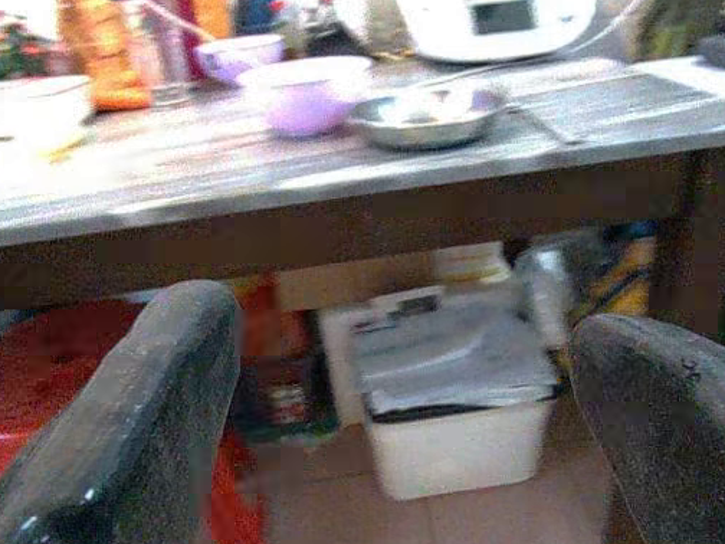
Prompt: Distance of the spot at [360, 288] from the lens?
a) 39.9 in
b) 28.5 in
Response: a

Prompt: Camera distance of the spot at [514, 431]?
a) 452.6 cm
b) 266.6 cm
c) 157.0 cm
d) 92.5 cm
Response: d

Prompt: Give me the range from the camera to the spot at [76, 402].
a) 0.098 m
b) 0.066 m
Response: b

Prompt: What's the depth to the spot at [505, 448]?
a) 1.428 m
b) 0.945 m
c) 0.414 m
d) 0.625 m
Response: b

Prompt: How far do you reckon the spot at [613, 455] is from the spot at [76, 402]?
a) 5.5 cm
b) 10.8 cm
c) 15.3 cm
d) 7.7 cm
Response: d

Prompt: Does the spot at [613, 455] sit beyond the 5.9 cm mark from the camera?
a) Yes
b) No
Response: a

